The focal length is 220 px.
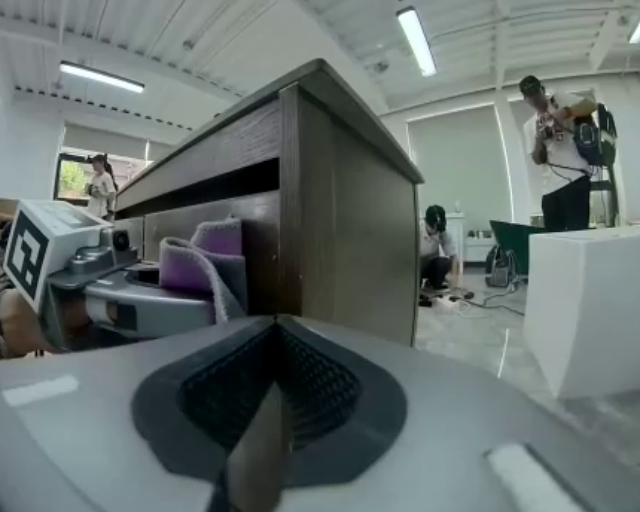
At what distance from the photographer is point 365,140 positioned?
0.747 feet

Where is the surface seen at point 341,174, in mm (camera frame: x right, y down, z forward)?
(20, -67, 181)

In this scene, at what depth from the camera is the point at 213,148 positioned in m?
0.18

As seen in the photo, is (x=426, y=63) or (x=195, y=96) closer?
(x=426, y=63)

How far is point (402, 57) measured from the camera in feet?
6.45

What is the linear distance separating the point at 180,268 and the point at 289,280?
0.08 meters

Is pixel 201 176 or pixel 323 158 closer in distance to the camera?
pixel 323 158

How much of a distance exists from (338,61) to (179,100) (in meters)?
2.76

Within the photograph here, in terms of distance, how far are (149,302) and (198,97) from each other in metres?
4.18

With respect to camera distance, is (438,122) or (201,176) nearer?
(201,176)

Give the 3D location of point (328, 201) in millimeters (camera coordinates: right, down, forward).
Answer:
(7, -40, 163)

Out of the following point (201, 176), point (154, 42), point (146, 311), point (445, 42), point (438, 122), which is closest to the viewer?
point (146, 311)

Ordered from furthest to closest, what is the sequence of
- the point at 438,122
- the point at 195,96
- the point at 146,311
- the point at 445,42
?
the point at 438,122, the point at 195,96, the point at 445,42, the point at 146,311

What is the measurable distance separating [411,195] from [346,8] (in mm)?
2573

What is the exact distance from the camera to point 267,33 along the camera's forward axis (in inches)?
67.31

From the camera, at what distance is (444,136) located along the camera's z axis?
3.34 metres

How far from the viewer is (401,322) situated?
40.4 cm

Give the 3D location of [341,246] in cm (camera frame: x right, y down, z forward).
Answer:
(1.8, -0.8, 18.9)

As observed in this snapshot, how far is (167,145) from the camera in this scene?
370.8 cm

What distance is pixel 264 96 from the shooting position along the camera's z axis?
0.14m

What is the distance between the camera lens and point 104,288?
0.387ft

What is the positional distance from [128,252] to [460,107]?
453.8cm

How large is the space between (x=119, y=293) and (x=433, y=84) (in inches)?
172.31
